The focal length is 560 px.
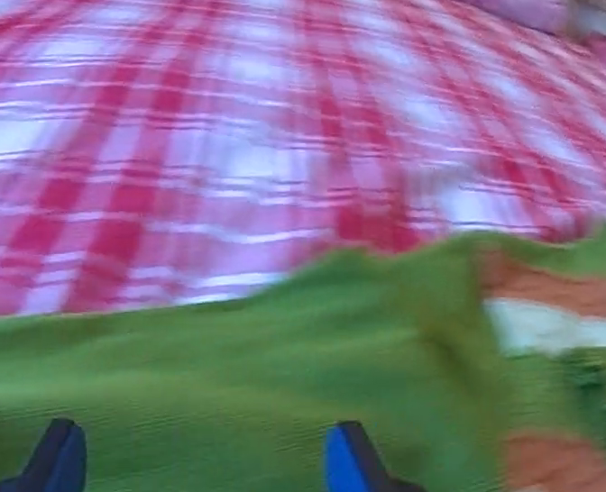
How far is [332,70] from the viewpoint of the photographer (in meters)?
0.514

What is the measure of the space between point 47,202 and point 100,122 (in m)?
0.094

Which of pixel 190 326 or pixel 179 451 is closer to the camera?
pixel 179 451

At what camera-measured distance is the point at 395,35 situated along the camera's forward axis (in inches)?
27.70

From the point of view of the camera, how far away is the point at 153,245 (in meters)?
0.255

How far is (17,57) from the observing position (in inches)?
15.81

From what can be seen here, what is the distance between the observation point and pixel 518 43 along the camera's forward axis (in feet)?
3.119

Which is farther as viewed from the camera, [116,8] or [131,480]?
[116,8]

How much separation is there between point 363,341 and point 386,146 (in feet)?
0.726

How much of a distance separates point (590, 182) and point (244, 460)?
440 millimetres

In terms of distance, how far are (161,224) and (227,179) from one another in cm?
5.9

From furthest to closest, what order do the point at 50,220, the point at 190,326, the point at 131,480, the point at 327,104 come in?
the point at 327,104 → the point at 50,220 → the point at 190,326 → the point at 131,480

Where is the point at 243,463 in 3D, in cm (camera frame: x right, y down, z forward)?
(-1.7, 6.8, 16.2)

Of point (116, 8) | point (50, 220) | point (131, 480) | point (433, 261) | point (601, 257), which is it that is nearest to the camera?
point (131, 480)

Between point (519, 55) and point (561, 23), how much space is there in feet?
1.695

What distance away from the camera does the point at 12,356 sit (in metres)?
0.178

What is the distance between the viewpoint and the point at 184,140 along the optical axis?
0.338 m

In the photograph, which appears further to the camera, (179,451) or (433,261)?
(433,261)

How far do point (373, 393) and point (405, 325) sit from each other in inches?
1.41

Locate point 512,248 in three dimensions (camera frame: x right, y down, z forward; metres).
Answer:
(0.127, 0.000, 0.316)

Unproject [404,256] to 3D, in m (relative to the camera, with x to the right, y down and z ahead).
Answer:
(0.055, 0.005, 0.293)

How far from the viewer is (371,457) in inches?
3.91

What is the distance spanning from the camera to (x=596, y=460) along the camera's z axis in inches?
8.08
